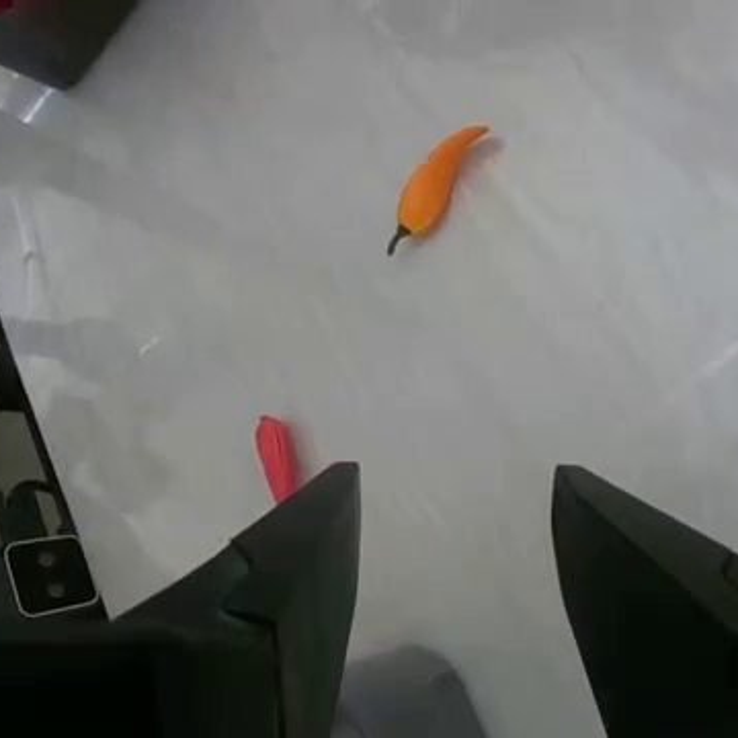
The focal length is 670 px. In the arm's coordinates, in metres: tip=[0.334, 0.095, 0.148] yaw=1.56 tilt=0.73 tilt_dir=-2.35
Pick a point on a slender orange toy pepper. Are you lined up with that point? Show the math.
Slender orange toy pepper: pixel (425, 197)
Spot straight below the gripper: (659, 469)
Gap right in the picture ≈ -0.088 m
Gap up in the picture ≈ 0.114 m
Picture right, in the arm's axes = (cos(yaw), sin(yaw)) = (cos(1.56), sin(1.56)) = (0.011, 1.000)
Picture up, in the arm's axes = (-sin(yaw), cos(yaw)) = (-1.000, 0.011)
Move = gap right * picture right + gap up * picture up = -0.088 * (0.011, 1.000) + 0.114 * (-1.000, 0.011) = (-0.115, -0.087) m
New position = tip + move = (0.334, 0.095) + (-0.115, -0.087) = (0.219, 0.008) m
Distance to move = sqrt((-0.115)^2 + (-0.087)^2) = 0.144 m
Lined up (within 0.02 m)? 0.144 >= 0.02, so no
